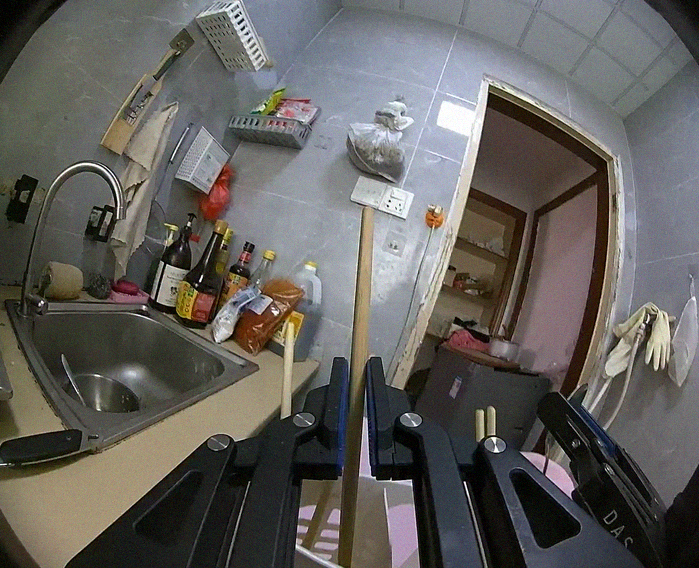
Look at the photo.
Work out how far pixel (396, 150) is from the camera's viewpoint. 704 millimeters
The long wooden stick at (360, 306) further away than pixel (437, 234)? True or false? False
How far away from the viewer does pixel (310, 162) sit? 806 millimeters
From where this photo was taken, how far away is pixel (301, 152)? 813 millimeters
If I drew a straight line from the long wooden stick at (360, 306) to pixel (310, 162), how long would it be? 786 millimeters
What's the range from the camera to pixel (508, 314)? 1826 millimeters
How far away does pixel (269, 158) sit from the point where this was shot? 821 millimeters
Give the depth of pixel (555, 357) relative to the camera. 1115 millimeters
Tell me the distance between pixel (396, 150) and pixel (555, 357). 1276 millimeters
